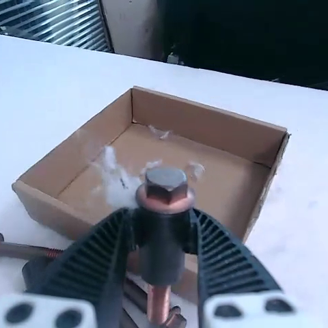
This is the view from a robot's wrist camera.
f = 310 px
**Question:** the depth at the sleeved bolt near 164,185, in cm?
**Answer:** 11.0 centimeters

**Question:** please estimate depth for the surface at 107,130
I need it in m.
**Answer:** 0.293 meters

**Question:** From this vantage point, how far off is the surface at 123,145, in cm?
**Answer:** 30.7 centimeters

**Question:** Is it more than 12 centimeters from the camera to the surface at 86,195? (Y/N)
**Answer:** Y

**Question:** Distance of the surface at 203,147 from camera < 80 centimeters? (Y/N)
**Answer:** Y

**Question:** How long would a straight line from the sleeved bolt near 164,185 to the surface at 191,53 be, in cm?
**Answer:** 51.7 centimeters

